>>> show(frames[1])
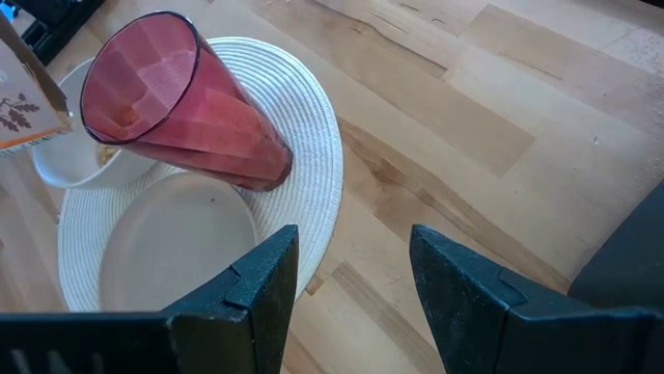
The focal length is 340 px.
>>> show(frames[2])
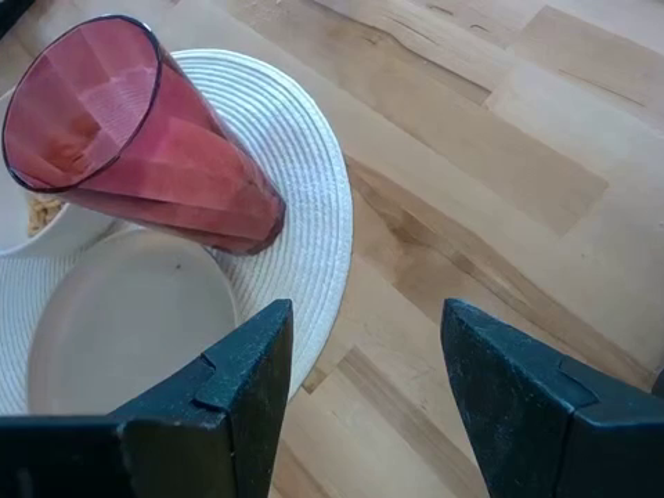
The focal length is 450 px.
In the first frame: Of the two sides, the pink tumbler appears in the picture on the left.
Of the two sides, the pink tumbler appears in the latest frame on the left.
